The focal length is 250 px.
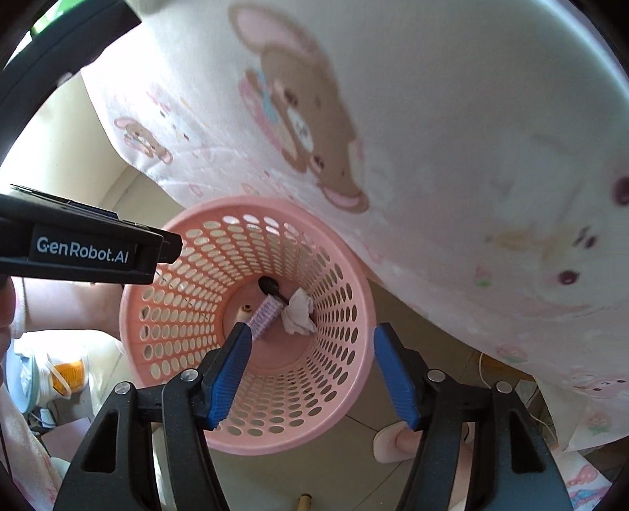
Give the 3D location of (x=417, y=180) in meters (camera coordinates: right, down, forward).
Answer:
(0.029, -0.021, 0.063)

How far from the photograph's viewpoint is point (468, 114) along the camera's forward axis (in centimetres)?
3.5

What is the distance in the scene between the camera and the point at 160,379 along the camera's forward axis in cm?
19.3

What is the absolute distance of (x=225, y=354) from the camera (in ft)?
0.28

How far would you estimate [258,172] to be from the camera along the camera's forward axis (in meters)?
0.19

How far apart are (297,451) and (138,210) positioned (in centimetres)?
58.7

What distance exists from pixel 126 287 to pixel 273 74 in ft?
0.76

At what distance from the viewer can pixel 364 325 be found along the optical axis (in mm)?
201

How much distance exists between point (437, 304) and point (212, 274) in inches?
11.38

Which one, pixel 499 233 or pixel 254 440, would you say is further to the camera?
pixel 254 440

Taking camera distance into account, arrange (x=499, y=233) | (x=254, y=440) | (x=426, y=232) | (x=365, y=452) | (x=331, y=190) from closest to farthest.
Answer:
(x=499, y=233) → (x=426, y=232) → (x=331, y=190) → (x=254, y=440) → (x=365, y=452)

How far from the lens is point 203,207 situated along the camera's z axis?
213mm

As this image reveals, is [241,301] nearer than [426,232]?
No

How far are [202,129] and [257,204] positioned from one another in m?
0.09

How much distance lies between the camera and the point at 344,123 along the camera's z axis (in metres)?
0.06

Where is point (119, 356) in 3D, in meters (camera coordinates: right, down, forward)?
(-0.410, 0.208, 0.360)

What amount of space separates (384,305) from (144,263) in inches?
15.27

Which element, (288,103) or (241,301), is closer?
(288,103)

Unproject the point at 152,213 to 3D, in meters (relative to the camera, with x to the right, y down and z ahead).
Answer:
(-0.347, -0.094, 0.437)

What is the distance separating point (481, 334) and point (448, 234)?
0.284 feet

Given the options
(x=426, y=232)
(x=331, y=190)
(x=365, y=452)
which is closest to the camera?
(x=426, y=232)

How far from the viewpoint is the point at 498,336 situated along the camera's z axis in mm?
99

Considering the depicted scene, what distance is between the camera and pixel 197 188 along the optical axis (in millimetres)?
297
